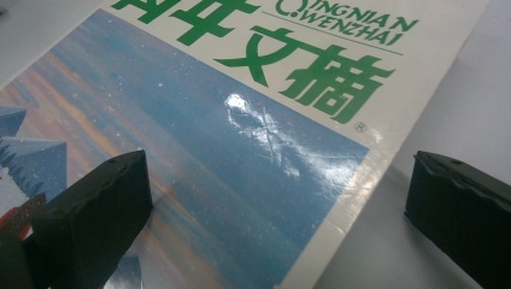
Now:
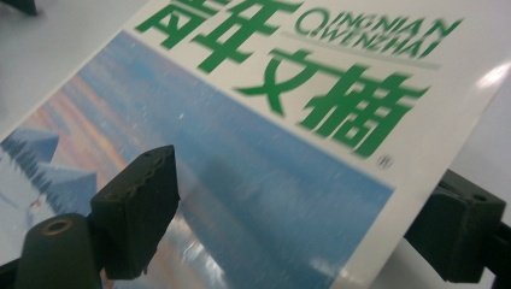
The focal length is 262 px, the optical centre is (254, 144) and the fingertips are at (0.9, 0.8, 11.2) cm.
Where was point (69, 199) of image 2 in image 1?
[34, 170]
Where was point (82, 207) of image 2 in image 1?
[49, 179]
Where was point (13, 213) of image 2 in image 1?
out of view
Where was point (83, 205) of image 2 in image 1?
[50, 176]
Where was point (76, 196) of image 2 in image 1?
[43, 167]
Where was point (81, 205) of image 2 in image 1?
[48, 176]
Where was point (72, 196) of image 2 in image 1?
[39, 167]
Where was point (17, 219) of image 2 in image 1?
out of view
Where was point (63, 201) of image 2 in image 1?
[27, 173]
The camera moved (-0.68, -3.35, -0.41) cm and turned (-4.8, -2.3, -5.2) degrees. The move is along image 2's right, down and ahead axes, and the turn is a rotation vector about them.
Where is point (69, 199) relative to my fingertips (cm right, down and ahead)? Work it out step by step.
In image 1: (34, 170)
Lens distortion: small
Without the rotation = (34, 170) rotated by (4.8, 2.3, 5.2) degrees = (51, 129)
Parallax in y = 129 − 199 = -70 px
Pixels from centre = 129 − 144 = -15 px
Depth = (focal length × move down − pixels from centre × move ahead) ÷ parallax = (262 × (-3.35) − (-15) × (-0.41)) ÷ (-70) = (-877.7 − 6.15) ÷ (-70) = -883.85 ÷ (-70) = 12.6 cm
Right of the camera = (x − centre x) × depth ÷ focal length = (69 − 254) × 12.6 ÷ 262 = -8.9 cm
Down from the camera = (y − centre y) × depth ÷ focal length = (199 − 144) × 12.6 ÷ 262 = 2.6 cm
Offset = (right, down, depth) − fingertips = (-8.9, 2.6, 12.6) − (0.9, 0.8, 11.2) = (-9.8, 1.8, 1.4) cm
If I closed now, would that point be between the fingertips? no
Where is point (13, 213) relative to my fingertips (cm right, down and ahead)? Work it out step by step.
In image 1: out of view, so can't triangulate
Depth by eye ≈ 14.0 cm
Right of the camera = (x − centre x) × depth ÷ focal length = (13 − 254) × 14.0 ÷ 262 = -12.9 cm
Down from the camera = (y − centre y) × depth ÷ focal length = (213 − 144) × 14.0 ÷ 262 = 3.7 cm
Offset = (right, down, depth) − fingertips = (-12.9, 3.7, 14.0) − (0.9, 0.8, 11.2) = (-13.8, 2.9, 2.8) cm
If I closed now, would that point be between the fingertips? no
